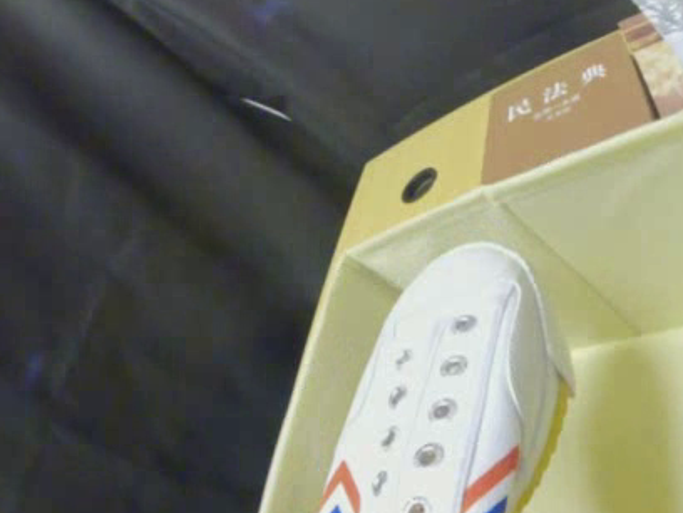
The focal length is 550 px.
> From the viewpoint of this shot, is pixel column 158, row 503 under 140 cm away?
yes
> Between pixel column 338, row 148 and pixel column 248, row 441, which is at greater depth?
Farther: pixel column 338, row 148
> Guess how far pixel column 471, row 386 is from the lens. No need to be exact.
Around 15 cm.
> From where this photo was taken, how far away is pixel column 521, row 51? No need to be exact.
Pixel column 521, row 51 sits about 74 cm away.
